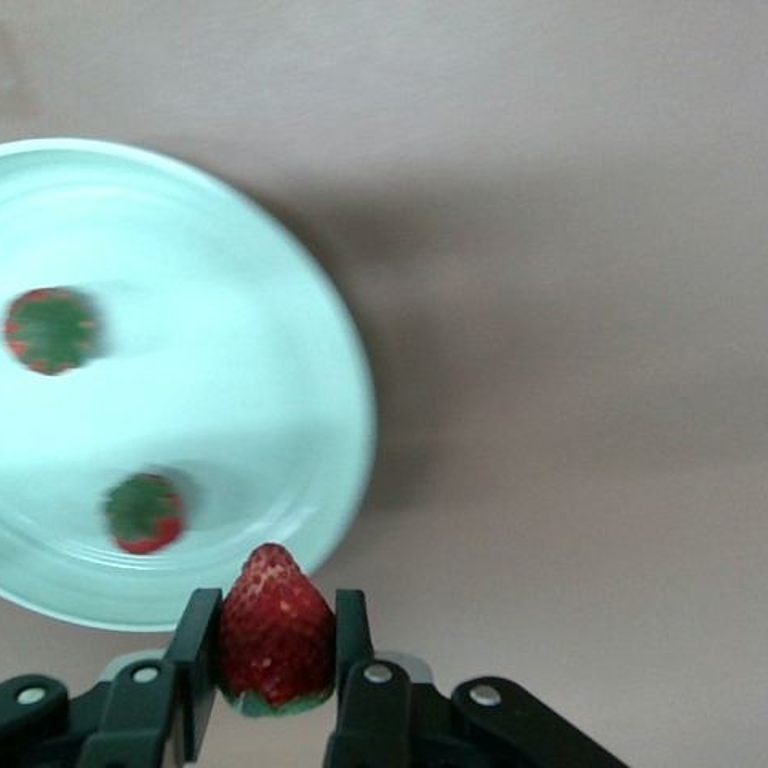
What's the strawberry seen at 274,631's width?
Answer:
1.1 in
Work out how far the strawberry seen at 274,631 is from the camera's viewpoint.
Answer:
5.3 in
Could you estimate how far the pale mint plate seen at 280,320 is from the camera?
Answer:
9.0 in
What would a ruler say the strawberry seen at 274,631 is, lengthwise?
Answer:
1.5 in
